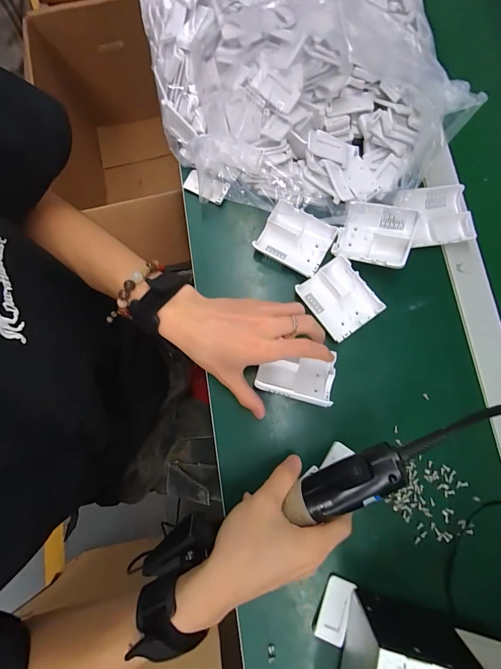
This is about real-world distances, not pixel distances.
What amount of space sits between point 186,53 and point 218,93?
5.7 cm

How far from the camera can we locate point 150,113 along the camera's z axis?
4.106ft

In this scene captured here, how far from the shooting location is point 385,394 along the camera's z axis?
0.376 metres

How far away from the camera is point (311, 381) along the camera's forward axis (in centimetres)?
35.3

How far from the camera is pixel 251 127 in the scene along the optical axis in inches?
14.65

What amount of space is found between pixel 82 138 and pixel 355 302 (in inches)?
55.42

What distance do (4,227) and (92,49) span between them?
1189 mm

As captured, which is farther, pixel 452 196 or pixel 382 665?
pixel 452 196

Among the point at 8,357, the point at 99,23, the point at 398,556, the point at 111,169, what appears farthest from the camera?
the point at 111,169

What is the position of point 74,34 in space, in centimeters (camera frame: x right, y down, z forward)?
(-53.8, -91.6, 98.2)

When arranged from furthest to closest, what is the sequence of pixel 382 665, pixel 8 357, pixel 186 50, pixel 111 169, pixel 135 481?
pixel 111 169, pixel 135 481, pixel 186 50, pixel 382 665, pixel 8 357

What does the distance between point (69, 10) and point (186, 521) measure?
4.497ft

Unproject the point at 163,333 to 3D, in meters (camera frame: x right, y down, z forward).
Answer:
(-0.081, -0.001, 0.299)

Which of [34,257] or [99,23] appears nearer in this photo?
[34,257]

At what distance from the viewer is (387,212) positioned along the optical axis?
367mm

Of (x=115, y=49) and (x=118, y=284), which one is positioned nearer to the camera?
(x=118, y=284)

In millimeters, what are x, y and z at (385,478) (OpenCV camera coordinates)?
(106, 113, 253)

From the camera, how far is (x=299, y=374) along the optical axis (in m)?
0.355

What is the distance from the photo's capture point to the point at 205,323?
11.41 inches

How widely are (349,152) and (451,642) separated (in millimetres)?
497

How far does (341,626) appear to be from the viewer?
1.017 feet

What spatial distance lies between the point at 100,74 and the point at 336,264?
123.8 cm

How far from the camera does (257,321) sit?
0.979ft
